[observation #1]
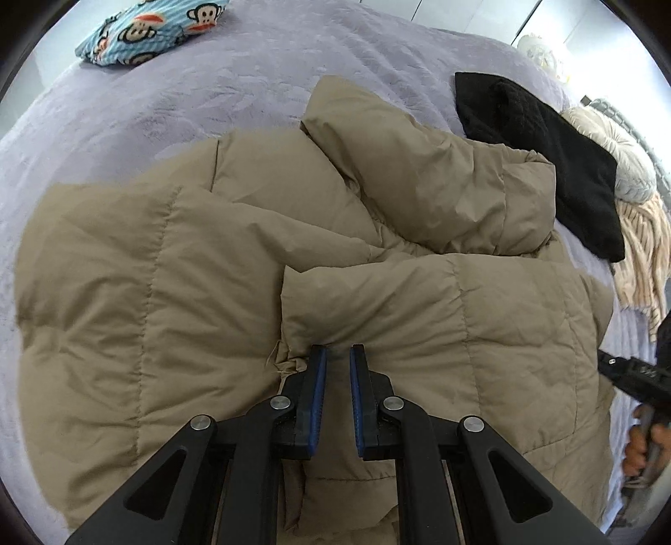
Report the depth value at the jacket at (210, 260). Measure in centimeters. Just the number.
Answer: 9.4
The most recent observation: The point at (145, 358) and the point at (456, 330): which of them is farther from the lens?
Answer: point at (456, 330)
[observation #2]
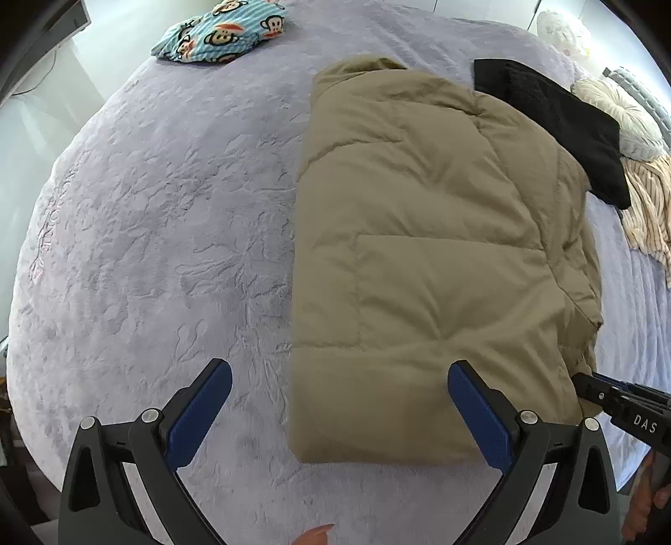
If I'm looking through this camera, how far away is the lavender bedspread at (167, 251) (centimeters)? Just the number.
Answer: 23.2
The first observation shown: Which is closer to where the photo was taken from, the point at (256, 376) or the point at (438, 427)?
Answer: point at (438, 427)
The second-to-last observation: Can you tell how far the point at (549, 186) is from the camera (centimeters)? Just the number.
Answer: 16.5
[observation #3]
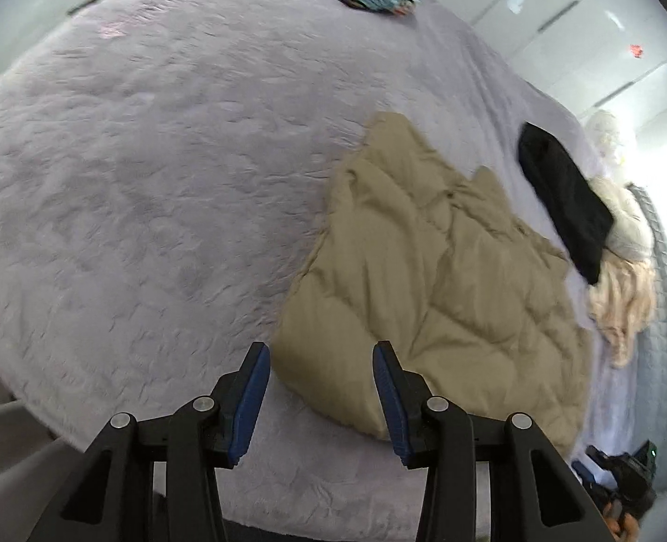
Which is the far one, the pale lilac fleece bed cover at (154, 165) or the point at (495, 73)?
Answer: point at (495, 73)
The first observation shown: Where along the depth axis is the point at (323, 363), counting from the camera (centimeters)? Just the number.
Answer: 9.9
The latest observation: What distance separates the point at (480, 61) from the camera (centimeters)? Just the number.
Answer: 66.9
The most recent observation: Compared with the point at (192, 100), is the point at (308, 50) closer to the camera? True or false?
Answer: false
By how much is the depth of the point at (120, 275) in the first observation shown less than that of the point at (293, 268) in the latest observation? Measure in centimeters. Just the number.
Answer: 17.0
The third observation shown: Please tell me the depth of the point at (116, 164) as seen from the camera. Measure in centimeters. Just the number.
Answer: 17.7
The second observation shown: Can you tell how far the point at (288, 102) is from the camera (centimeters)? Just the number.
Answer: 32.3
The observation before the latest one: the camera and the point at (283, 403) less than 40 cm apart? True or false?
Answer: true
